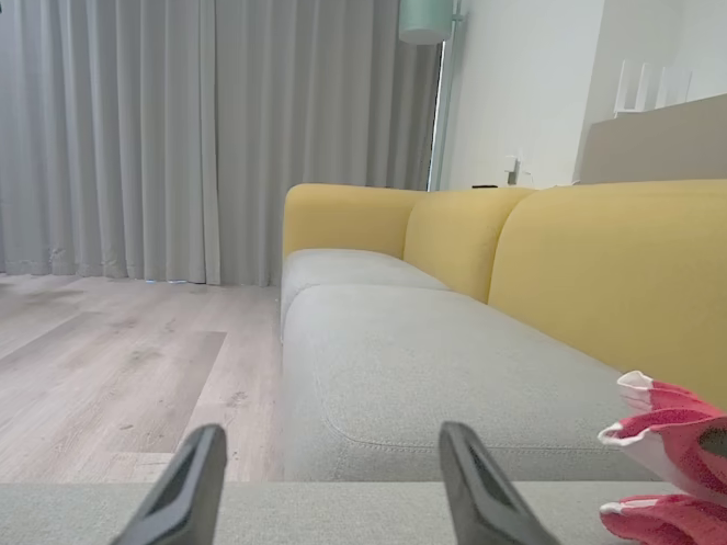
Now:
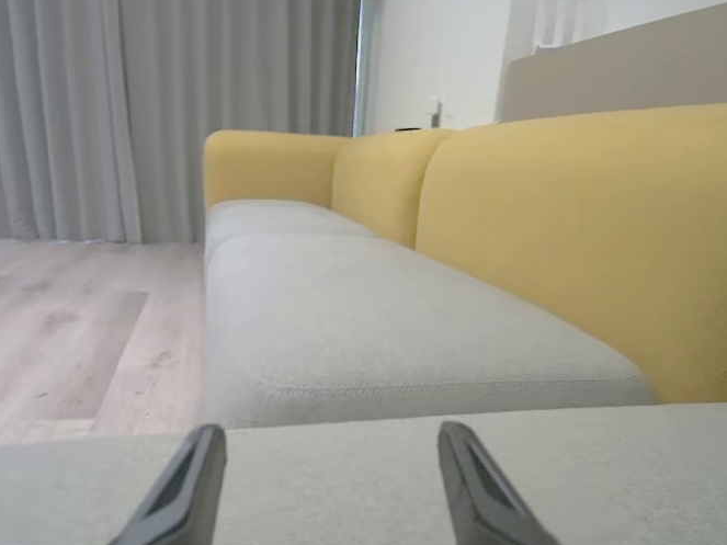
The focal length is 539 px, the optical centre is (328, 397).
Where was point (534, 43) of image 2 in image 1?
[616, 107]
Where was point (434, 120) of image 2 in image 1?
[511, 177]
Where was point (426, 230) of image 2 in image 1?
[499, 286]
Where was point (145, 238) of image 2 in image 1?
[223, 281]
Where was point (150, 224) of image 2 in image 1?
[229, 267]
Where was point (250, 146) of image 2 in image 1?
[329, 198]
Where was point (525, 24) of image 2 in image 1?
[608, 89]
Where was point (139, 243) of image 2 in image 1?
[218, 286]
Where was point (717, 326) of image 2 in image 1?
out of view
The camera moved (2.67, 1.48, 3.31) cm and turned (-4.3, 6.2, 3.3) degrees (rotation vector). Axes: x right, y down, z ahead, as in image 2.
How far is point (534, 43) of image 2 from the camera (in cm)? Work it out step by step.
In image 1: (616, 107)
Lens distortion: too large to triangulate
Depth by eye ≈ 163.3 cm
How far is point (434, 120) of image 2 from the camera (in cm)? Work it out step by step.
In image 1: (511, 177)
Lens distortion: small
Corrected for the turn = (511, 177) rotated by (4.3, -6.2, -3.3) degrees = (439, 127)
Shift in y = 127 - 120 = 7 px, too small to triangulate
Depth by eye ≈ 220.5 cm
